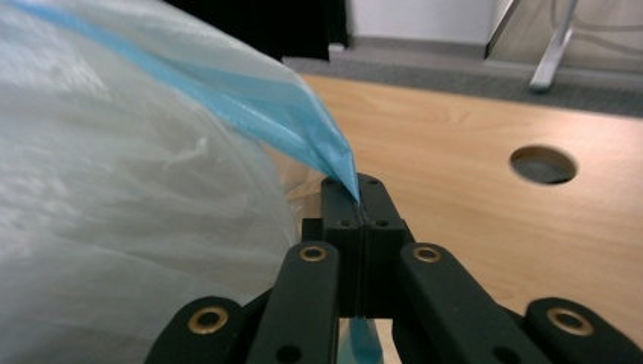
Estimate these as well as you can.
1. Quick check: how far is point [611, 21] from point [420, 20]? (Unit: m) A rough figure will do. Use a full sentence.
The real-world distance between point [611, 21] and point [420, 20] is approximately 0.9 metres.
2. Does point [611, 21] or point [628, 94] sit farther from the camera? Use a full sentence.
Seen from the camera, of point [611, 21] and point [628, 94] the further one is point [611, 21].
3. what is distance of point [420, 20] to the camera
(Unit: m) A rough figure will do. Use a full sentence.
From the lens, point [420, 20] is about 1.6 metres away.
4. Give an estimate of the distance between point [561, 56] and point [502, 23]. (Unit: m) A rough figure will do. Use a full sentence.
The 3D distance between point [561, 56] and point [502, 23] comes to 0.4 metres.
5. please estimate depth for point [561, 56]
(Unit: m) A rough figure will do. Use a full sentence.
From the lens, point [561, 56] is about 1.4 metres away.
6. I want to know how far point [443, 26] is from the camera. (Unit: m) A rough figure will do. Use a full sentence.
Looking through the camera, point [443, 26] is about 1.5 metres away.
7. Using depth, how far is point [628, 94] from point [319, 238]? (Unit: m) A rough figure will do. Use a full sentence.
The 3D distance between point [628, 94] and point [319, 238] comes to 1.6 metres.
